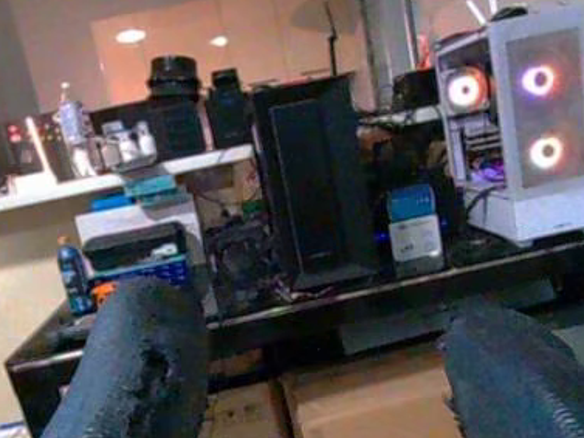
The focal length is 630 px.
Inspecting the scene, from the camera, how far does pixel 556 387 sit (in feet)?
0.238

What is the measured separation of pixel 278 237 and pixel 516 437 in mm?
1156

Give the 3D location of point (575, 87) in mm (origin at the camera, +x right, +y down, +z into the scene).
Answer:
(538, -249, 1231)

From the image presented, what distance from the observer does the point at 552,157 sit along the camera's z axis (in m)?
1.266

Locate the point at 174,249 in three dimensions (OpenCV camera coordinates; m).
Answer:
(-0.324, 0.086, 1.690)

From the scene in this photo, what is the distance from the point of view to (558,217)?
4.294ft

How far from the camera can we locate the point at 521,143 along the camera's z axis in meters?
1.253

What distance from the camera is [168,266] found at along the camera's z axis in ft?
5.344

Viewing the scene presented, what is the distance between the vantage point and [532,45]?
3.950 ft

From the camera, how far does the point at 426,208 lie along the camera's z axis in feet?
4.442

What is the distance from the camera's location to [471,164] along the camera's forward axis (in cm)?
157.4

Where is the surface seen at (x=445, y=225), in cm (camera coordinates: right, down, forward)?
(35.2, 1.7, 147.3)

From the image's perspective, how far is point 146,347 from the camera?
0.244 ft
